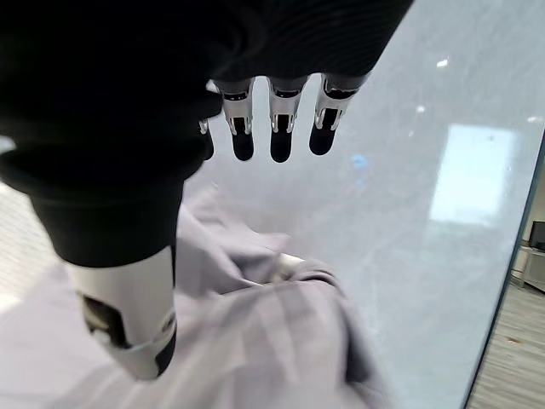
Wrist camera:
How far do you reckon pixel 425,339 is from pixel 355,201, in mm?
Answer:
196 mm
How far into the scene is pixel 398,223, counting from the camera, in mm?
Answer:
353 mm
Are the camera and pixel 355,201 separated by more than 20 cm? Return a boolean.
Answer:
True
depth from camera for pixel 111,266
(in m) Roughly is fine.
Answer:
0.06 m
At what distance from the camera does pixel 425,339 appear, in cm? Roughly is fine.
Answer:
34 cm
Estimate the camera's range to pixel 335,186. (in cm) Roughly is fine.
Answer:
38 cm
